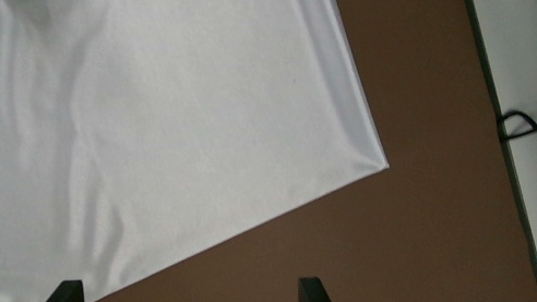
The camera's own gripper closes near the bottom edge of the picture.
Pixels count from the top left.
- the cloth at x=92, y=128 left/right from fingers: 131 millimeters left
- the cloth vertical displacement from TCP boresight, wrist camera: 32 millimeters up
- the cloth distance along gripper axis: 321 millimeters
